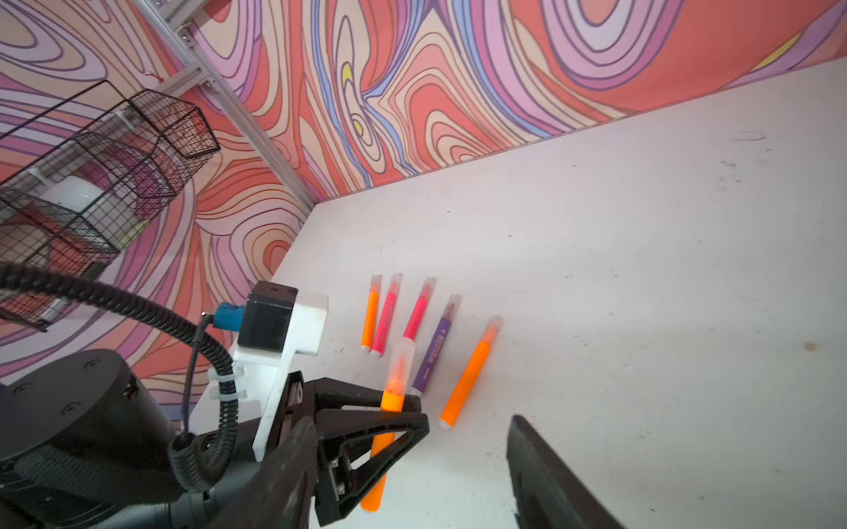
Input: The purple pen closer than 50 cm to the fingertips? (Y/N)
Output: Y
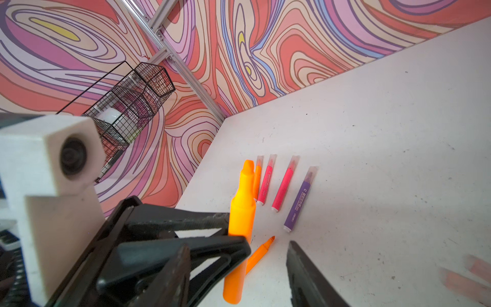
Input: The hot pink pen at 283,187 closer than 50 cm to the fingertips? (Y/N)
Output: Y
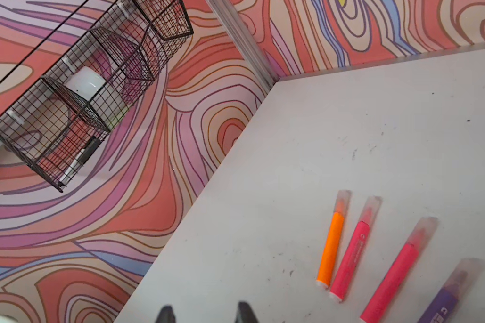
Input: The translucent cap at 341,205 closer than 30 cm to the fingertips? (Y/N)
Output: N
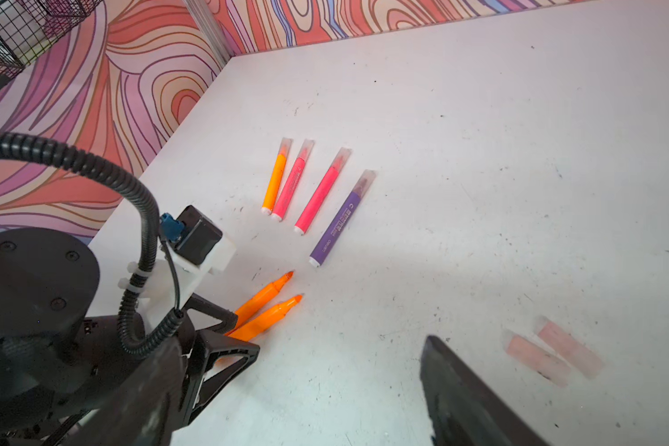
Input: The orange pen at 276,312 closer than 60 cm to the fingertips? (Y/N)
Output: Y
